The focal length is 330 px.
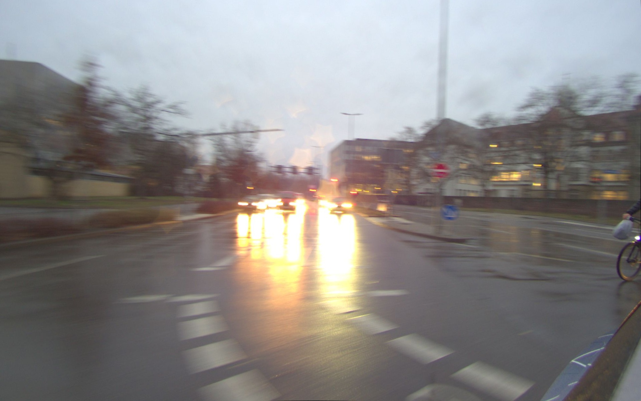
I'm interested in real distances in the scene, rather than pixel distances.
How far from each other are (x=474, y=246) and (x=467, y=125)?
171 ft

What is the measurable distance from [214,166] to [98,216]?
55.7m

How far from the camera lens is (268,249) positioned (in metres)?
9.31

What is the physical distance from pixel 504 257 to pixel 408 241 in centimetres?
338

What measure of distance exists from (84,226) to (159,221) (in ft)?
12.7

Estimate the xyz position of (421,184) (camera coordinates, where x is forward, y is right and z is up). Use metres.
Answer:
(76.59, 24.38, 2.64)

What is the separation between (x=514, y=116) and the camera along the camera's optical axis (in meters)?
52.5

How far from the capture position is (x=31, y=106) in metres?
18.5

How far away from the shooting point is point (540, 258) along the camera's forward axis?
323 inches

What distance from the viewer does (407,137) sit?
254ft

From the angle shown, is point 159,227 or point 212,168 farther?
point 212,168

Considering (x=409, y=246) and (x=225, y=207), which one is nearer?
(x=409, y=246)

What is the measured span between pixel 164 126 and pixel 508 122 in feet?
172

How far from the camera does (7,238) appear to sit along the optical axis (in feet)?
31.4

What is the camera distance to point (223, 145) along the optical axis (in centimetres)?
7488

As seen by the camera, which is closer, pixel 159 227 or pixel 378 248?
pixel 378 248

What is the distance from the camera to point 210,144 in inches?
2964

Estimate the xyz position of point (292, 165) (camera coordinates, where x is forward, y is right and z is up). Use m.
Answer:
(70.13, -5.02, 6.30)

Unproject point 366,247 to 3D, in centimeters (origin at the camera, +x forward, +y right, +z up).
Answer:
(983, 149, -144)

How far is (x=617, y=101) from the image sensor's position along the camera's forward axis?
46142mm

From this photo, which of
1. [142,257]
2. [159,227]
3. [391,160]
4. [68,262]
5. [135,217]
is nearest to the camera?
[68,262]

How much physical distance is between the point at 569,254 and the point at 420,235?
4896 mm

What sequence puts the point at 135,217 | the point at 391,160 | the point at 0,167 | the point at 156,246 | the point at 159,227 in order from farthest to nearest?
1. the point at 0,167
2. the point at 391,160
3. the point at 159,227
4. the point at 135,217
5. the point at 156,246
